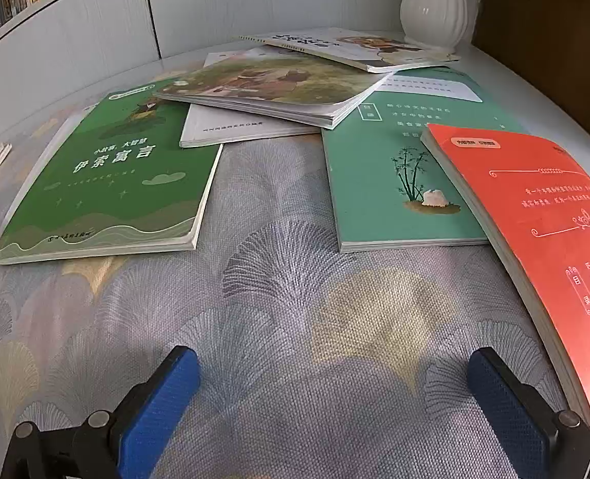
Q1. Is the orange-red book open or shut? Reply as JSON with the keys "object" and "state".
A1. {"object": "orange-red book", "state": "shut"}

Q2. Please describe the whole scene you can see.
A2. Several closed books lie on a surface with a grey and yellowish fan pattern, including a dark green one on the left, a teal one towards the right and an orange-red one at the right edge. More books are piled loosely at the back, near the base of a white, ribbed object. The two blue-padded fingers of your gripper reach in from the bottom corners, with nothing held between them.

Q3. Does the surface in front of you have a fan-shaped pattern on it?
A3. Yes, the surface is covered in a repeating fan-shaped pattern.

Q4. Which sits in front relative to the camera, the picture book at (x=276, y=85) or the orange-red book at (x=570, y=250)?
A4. the orange-red book

